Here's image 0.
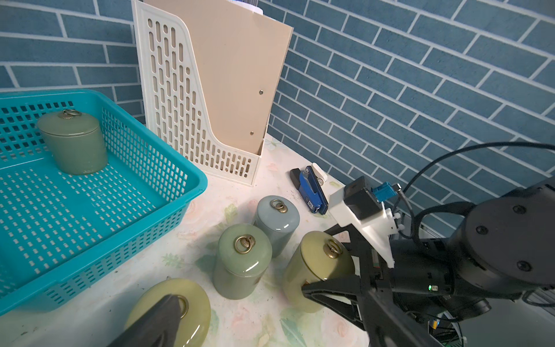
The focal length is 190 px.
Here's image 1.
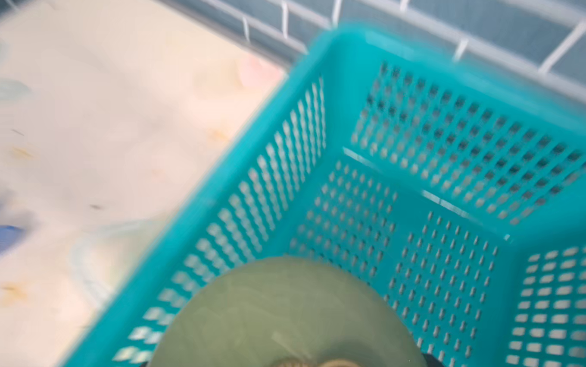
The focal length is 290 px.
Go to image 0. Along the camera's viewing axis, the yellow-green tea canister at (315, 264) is 254 mm out.
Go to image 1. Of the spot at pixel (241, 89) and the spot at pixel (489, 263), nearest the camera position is the spot at pixel (489, 263).
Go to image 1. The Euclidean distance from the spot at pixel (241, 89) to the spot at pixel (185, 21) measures 140 mm.
